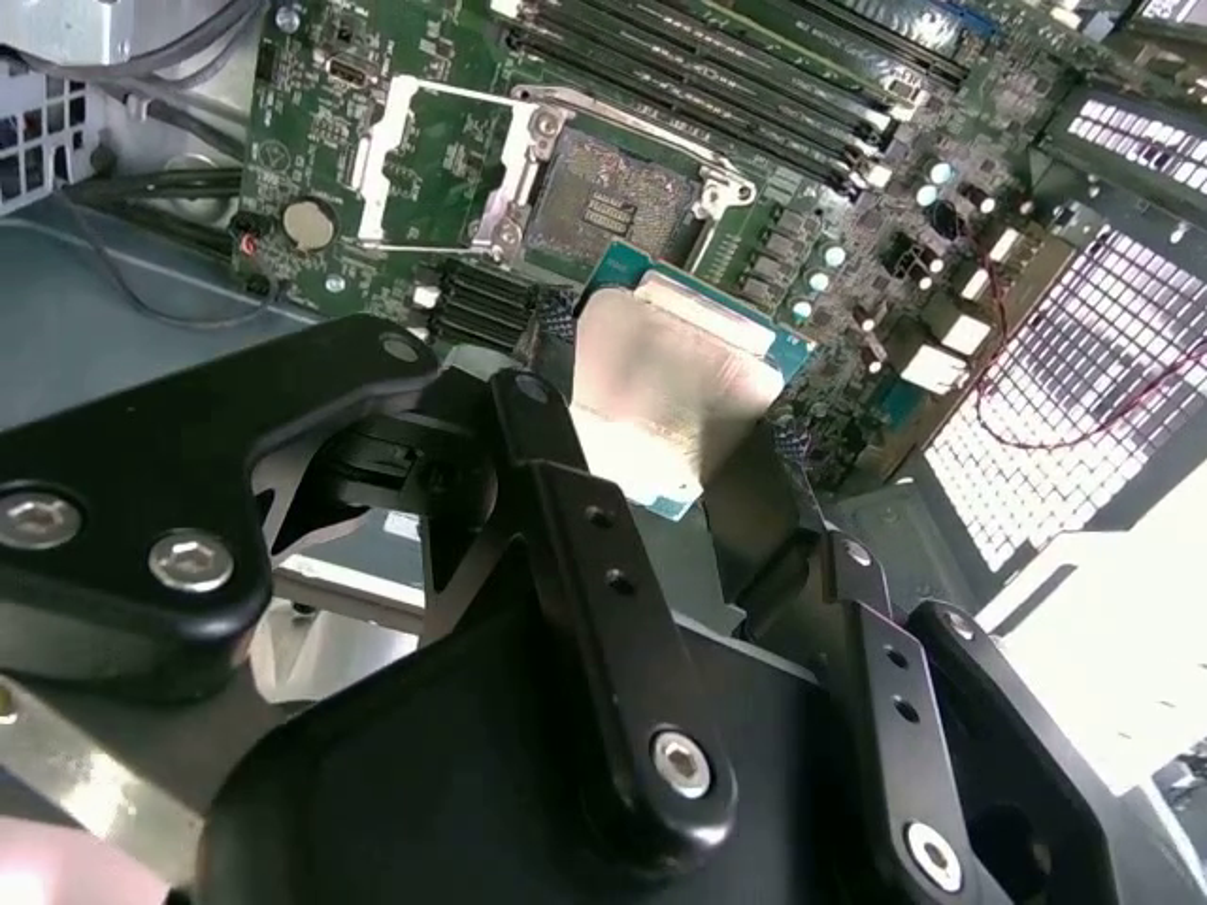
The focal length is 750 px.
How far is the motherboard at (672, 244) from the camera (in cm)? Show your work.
Actual size: about 32.1 cm
Opposite edges: (240, 244), (1040, 244)
Size in the image = 1040 - 240 = 800 px
Distance from the camera = focal length * actual size / size in the image = 750 * 32.1 / 800 = 30.1 cm
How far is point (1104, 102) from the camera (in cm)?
25.6
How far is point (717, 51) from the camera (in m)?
0.268
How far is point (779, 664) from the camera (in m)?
0.090
